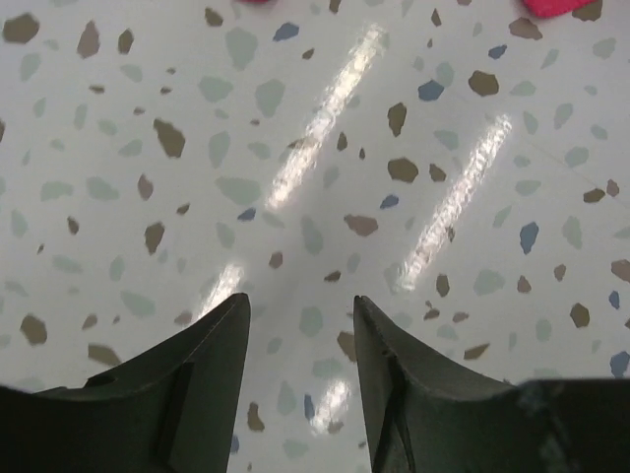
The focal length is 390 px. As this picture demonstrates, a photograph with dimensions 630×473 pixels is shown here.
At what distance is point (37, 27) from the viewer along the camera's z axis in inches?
8.54

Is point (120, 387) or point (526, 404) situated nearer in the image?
point (526, 404)

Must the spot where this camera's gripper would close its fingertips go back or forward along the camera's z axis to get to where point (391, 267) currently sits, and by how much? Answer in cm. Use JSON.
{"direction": "forward", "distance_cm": 8.5}

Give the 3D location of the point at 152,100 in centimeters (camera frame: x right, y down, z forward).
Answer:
(-9.9, -8.1, 22.2)

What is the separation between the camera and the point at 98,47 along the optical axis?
0.219m

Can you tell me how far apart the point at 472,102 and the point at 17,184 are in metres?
0.273

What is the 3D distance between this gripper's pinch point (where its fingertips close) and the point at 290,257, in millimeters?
84

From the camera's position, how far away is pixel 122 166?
0.732 ft

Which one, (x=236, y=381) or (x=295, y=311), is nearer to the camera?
(x=236, y=381)

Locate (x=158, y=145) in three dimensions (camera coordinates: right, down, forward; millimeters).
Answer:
(-95, -55, 223)

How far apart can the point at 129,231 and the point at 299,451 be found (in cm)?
17.0

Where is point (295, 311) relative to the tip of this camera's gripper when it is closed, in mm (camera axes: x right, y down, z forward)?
(-7, 19, 84)

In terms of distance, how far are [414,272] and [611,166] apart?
0.139m

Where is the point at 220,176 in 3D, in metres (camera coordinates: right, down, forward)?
(-0.059, -0.037, 0.226)

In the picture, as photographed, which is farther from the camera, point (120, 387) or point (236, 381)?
point (236, 381)

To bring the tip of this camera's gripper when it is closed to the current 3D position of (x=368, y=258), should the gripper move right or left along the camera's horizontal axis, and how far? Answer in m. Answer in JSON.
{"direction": "right", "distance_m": 0.037}

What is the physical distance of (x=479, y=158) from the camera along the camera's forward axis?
9.10 inches

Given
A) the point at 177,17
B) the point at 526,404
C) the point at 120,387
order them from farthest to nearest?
the point at 177,17 > the point at 120,387 > the point at 526,404

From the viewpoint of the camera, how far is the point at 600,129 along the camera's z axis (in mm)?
233

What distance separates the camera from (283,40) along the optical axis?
0.731 ft

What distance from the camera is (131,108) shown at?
0.222m

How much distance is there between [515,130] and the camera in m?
0.231

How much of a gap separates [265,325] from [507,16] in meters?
0.236

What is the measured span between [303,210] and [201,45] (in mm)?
112

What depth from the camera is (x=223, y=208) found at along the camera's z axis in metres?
0.227

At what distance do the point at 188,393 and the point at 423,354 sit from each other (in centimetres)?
5.3

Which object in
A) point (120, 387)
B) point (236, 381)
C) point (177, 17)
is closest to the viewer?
point (120, 387)
